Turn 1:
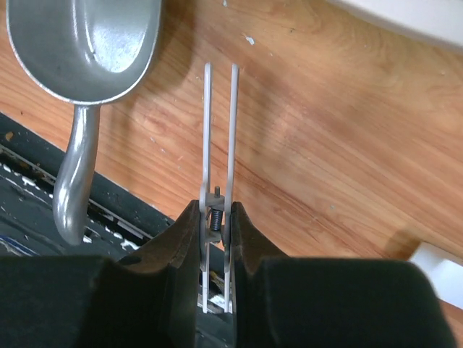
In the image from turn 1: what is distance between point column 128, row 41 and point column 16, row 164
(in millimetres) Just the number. 142
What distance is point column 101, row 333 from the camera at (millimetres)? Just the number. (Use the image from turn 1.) 37
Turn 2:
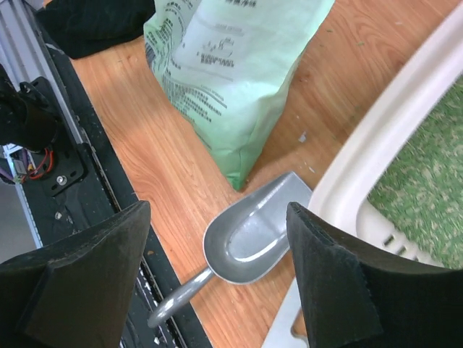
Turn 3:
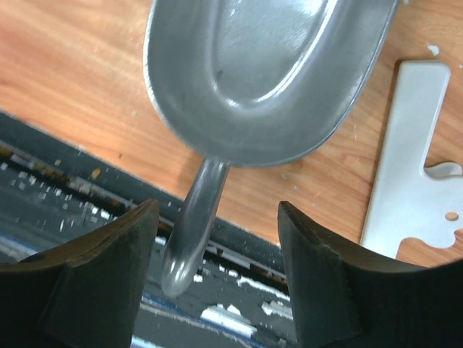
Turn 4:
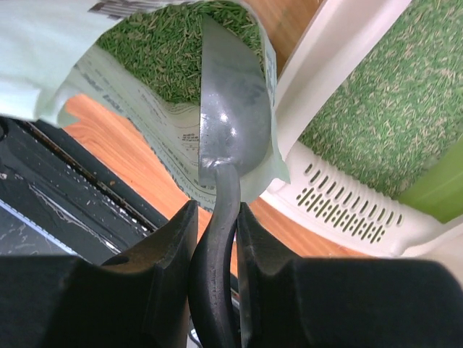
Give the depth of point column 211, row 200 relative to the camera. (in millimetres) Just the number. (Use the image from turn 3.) 137
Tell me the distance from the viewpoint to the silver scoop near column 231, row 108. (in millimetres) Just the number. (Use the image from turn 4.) 139
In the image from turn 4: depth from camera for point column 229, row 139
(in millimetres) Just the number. 141
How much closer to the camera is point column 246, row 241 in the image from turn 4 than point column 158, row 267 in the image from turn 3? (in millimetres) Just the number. 118
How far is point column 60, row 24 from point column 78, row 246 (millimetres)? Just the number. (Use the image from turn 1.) 168
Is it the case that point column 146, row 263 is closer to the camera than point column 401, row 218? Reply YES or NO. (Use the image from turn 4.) YES
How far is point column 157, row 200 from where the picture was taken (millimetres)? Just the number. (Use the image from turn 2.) 378
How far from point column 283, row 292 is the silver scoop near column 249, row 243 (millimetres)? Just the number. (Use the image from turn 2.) 66
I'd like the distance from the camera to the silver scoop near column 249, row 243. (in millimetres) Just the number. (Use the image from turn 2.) 335
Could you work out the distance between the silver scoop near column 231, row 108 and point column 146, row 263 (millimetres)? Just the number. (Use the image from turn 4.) 90
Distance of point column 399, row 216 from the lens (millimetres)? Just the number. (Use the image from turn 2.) 302
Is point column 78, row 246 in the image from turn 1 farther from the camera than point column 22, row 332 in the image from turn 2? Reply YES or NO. YES
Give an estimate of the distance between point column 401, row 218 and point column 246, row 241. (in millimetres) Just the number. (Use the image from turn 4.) 308
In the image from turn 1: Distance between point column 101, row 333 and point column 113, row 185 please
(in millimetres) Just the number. 210
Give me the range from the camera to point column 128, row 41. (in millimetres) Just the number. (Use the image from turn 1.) 178
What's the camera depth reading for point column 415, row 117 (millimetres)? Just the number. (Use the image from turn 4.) 353
